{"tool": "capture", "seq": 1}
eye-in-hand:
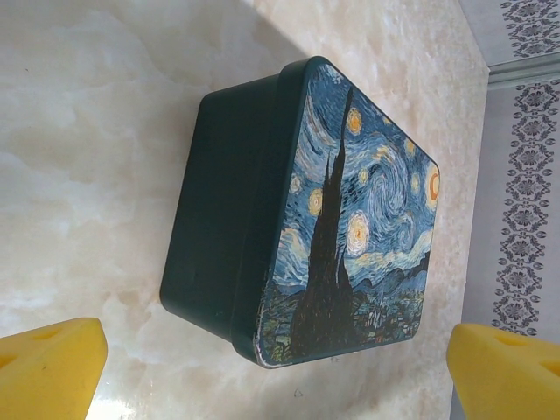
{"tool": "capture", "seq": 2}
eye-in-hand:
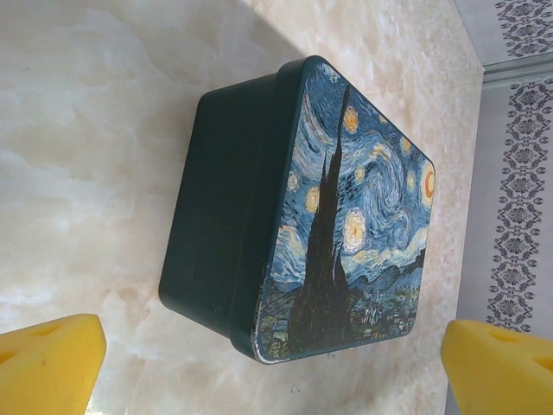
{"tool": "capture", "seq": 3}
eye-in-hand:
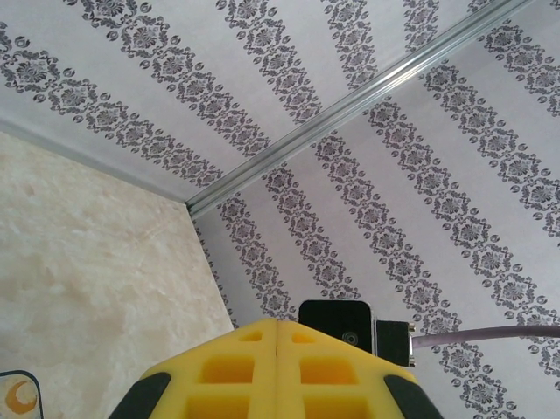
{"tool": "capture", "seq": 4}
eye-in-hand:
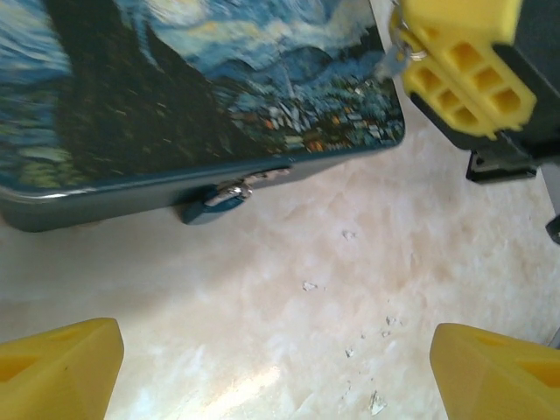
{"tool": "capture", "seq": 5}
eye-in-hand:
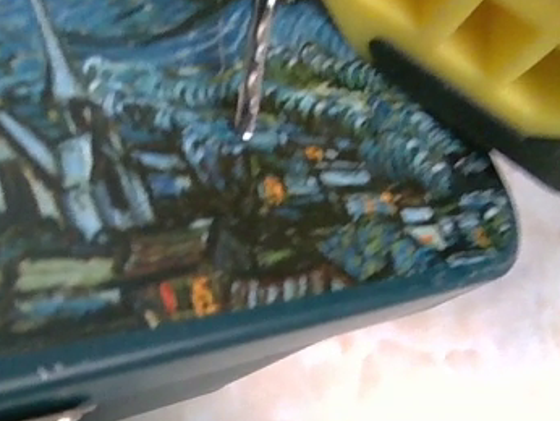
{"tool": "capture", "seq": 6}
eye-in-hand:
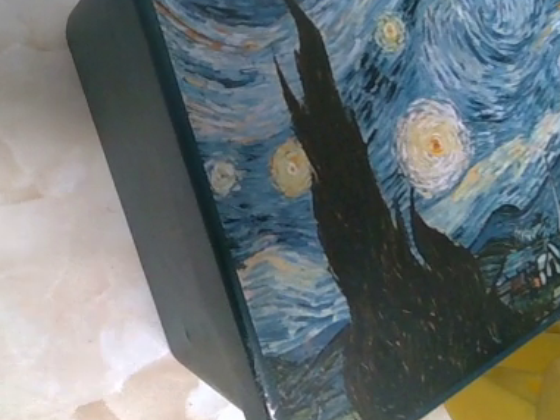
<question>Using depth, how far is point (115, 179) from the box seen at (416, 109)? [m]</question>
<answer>0.091</answer>
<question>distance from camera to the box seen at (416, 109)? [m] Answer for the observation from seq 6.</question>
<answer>0.137</answer>
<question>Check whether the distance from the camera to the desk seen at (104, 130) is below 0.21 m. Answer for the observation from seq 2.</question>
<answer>Yes.</answer>
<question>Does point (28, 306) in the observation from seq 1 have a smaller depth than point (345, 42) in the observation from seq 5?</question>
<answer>No.</answer>
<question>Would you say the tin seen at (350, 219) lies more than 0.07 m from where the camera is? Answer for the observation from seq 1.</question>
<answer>Yes.</answer>
